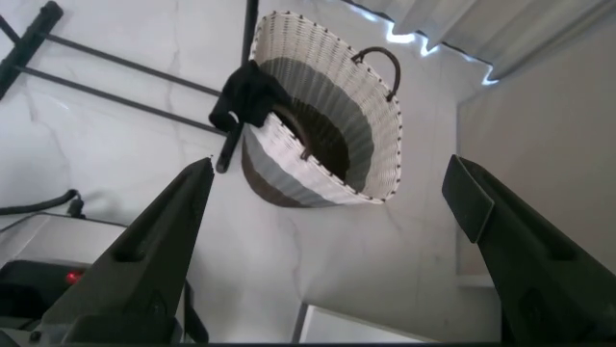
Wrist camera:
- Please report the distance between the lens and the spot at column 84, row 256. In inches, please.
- 26.4in
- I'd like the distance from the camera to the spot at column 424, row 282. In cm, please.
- 112.8cm
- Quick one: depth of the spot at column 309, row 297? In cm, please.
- 101.6cm
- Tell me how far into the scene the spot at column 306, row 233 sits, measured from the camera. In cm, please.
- 107.3cm
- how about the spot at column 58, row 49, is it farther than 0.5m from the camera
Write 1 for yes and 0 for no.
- 1
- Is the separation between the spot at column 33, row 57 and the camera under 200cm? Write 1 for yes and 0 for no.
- 1
